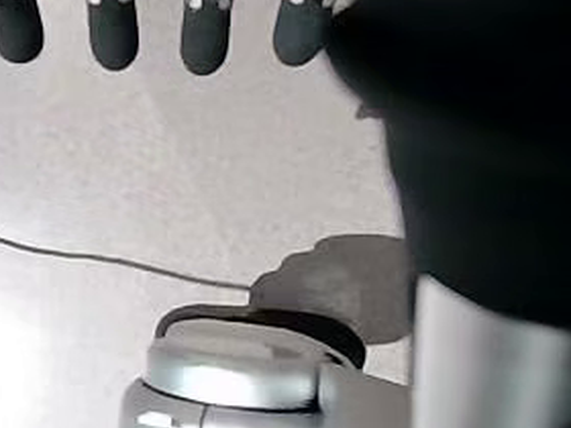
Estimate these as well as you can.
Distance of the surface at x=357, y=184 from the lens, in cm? 65.6
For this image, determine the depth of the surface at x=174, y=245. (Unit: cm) 61.2
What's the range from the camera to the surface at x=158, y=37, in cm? 65.6
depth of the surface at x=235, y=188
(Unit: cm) 63.7
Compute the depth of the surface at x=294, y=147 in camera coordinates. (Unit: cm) 65.7
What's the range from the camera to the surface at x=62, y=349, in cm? 56.7
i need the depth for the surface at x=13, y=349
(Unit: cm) 55.8
